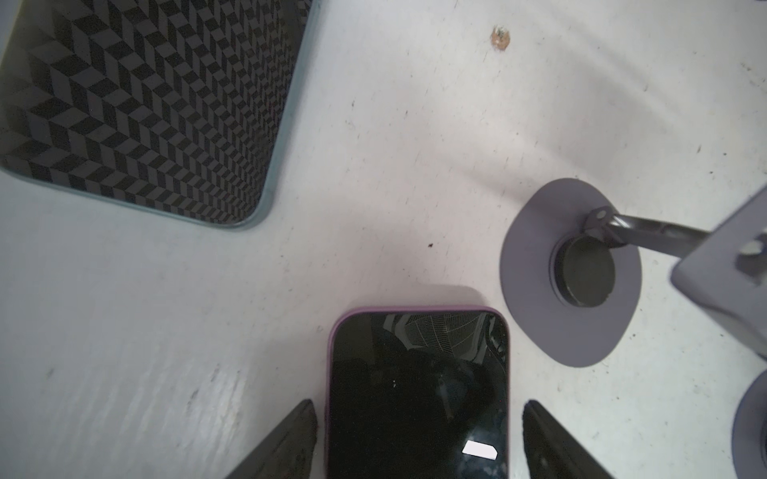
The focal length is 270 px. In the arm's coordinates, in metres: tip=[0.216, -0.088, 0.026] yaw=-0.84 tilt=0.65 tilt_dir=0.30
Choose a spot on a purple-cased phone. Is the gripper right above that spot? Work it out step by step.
Purple-cased phone: pixel (418, 394)
Where the gripper would land: (400, 398)
Gap right in the image ≈ 0.007 m
Gap up in the image ≈ 0.000 m
Image right, in the arm's axes = (cos(yaw), sin(yaw)) = (cos(-0.84), sin(-0.84)) = (0.667, -0.745)
Image up, in the arm's axes = (-sin(yaw), cos(yaw)) = (0.745, 0.667)
Move = gap right × image right + gap up × image up = 0.007 × (0.667, -0.745) + 0.000 × (0.745, 0.667) = (0.005, -0.005) m
Target = tip + move = (0.216, -0.088) + (0.005, -0.005) = (0.221, -0.093) m
Length of the move = √(0.005² + (-0.005)²) = 0.007 m
Lined up (within 0.02 m)? 0.007 < 0.02, so yes
